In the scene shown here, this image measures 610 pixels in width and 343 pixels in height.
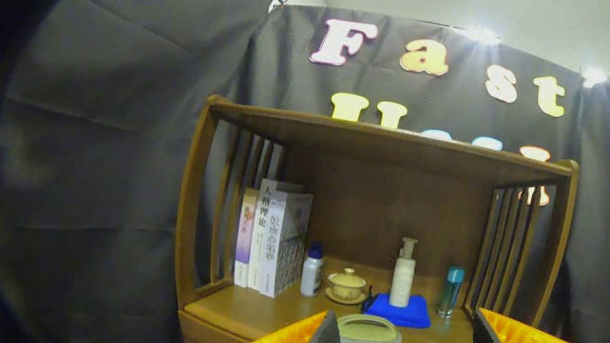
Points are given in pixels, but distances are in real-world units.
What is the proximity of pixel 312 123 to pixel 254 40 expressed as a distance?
1204 mm

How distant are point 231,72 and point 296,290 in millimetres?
1091

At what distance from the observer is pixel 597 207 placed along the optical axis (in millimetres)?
691

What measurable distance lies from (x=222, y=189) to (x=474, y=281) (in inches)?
23.22

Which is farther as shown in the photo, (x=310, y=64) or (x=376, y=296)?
(x=310, y=64)

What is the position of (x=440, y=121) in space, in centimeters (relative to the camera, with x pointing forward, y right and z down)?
(102.9, 51.8, -23.7)

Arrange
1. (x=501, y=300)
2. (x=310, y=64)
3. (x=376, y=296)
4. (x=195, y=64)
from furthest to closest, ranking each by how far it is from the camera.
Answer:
1. (x=310, y=64)
2. (x=195, y=64)
3. (x=376, y=296)
4. (x=501, y=300)

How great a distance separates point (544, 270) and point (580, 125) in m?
1.18

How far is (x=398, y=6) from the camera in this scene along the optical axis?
2204 mm

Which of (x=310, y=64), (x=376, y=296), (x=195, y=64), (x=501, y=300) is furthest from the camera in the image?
(x=310, y=64)

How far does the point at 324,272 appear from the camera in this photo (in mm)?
682

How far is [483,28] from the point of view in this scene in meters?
1.82

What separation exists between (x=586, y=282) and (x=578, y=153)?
676 mm

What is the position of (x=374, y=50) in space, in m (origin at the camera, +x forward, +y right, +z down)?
(1.171, 0.266, -0.631)

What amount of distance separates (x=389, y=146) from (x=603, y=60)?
2.55 metres

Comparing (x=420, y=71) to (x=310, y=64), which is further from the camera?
(x=310, y=64)

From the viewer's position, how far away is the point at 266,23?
1356 millimetres

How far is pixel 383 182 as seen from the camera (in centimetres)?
66.8

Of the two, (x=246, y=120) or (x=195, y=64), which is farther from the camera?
(x=195, y=64)

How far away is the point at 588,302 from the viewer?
21.70 inches

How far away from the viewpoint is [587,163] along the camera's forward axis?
31.38 inches

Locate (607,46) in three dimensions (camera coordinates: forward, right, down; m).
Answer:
(1.106, 2.229, -1.321)

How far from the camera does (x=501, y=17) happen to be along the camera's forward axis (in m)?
1.67
